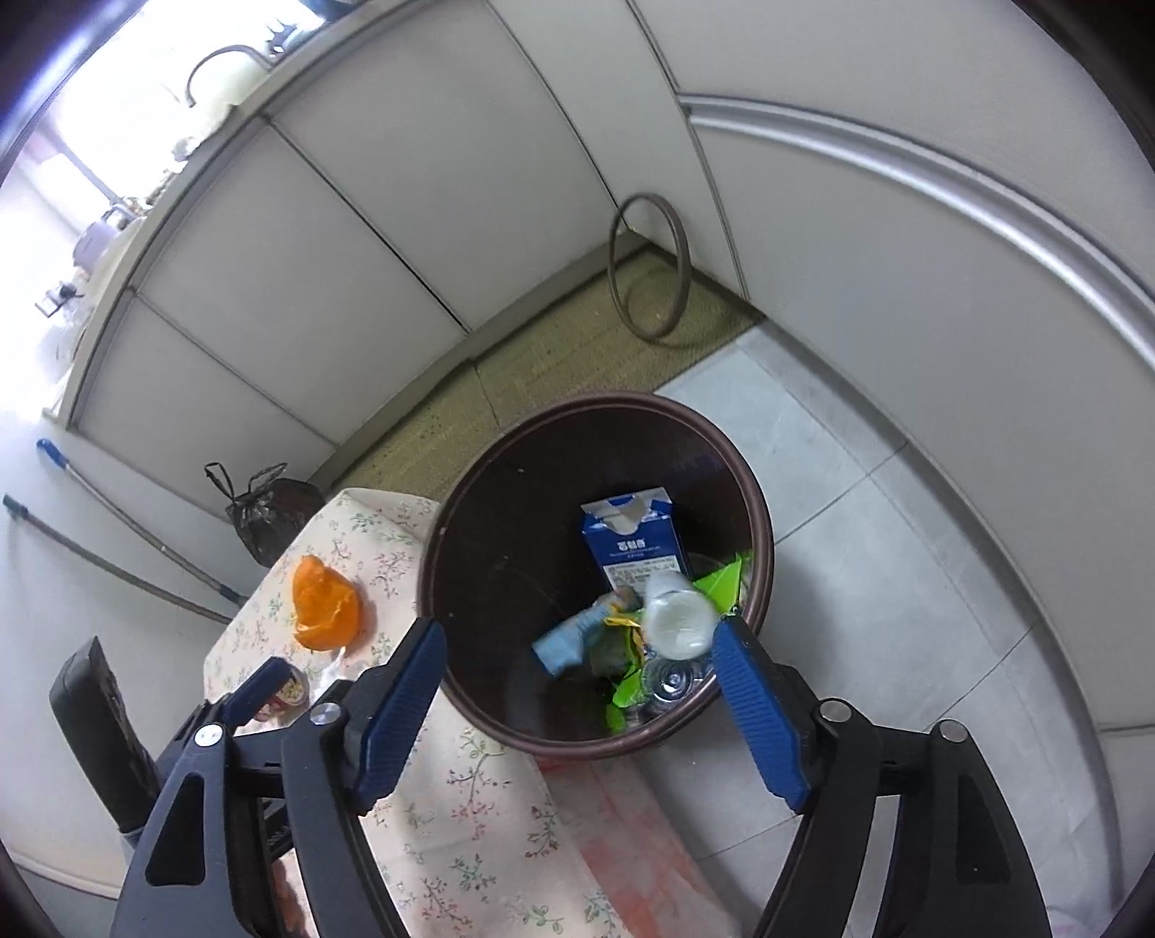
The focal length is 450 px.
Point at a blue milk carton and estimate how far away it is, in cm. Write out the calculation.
Location: (632, 539)
Edge pixels: (591, 550), (674, 530)
Size in the image = √((674 − 591)² + (550 − 530)²) = 85 px
Physical size ≈ 8.8 cm
Depth = focal length × physical size ÷ size in the image = 450 × 8.8 ÷ 85 = 46.6 cm
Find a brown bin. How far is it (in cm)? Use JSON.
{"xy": [507, 565], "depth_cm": 40.8}
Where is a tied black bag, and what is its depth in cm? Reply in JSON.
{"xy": [274, 509], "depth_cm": 76.5}
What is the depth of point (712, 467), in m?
0.30
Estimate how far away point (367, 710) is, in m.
0.08
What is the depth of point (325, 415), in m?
0.84
